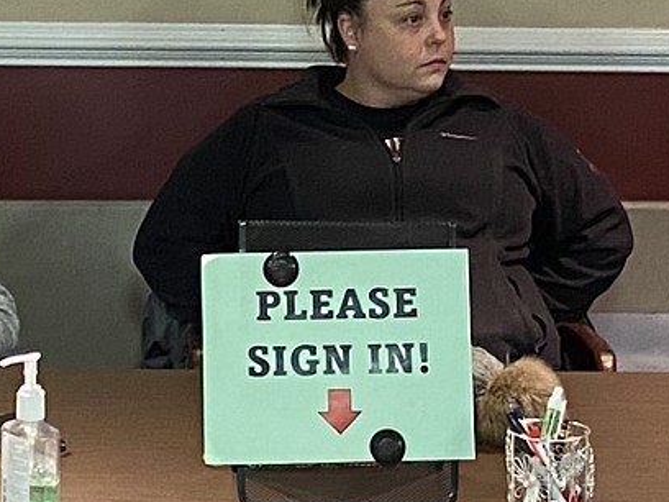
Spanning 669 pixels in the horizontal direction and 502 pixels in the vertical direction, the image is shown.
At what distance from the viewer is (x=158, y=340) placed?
3.34m

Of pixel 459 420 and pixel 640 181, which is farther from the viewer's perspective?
pixel 640 181

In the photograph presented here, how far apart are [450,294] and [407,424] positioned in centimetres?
13

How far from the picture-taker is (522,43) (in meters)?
3.64

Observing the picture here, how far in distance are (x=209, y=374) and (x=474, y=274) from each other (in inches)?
52.9

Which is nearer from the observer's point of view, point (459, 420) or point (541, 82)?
point (459, 420)

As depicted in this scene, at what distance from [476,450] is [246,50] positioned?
180 cm

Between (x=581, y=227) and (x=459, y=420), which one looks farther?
(x=581, y=227)

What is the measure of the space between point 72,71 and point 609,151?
1.02 metres

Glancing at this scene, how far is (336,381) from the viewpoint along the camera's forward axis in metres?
1.78

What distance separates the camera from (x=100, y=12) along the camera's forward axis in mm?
3640

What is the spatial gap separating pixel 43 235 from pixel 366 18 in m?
0.79

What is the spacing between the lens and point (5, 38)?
143 inches

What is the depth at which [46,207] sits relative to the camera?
3.54 metres

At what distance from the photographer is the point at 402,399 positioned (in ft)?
5.85

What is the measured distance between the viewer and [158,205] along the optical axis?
321cm

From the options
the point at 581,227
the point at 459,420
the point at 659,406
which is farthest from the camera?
the point at 581,227

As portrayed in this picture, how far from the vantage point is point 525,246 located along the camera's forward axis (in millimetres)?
3166

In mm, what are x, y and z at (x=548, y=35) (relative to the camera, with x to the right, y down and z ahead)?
(398, -401, 3645)

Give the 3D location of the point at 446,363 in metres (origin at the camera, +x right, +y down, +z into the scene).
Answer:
(0.10, 0.10, 1.79)

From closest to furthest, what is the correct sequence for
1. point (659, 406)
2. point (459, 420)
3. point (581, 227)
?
1. point (459, 420)
2. point (659, 406)
3. point (581, 227)

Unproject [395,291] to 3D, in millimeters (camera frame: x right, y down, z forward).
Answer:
(56, 37, 1797)

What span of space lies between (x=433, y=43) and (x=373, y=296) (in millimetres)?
1355
